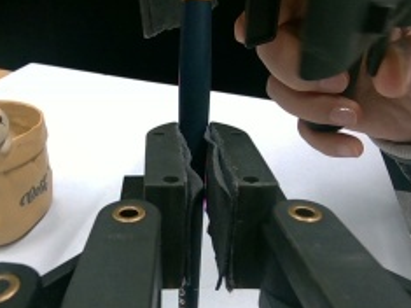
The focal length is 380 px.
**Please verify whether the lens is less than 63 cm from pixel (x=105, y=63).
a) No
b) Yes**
a)

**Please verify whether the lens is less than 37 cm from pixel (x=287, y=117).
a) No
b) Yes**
a)

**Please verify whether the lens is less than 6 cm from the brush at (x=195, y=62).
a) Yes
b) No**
b)

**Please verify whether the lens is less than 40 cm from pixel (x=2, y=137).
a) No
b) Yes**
b)

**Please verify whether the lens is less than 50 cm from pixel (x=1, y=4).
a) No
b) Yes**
a)

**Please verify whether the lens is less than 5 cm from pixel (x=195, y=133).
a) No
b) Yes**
a)

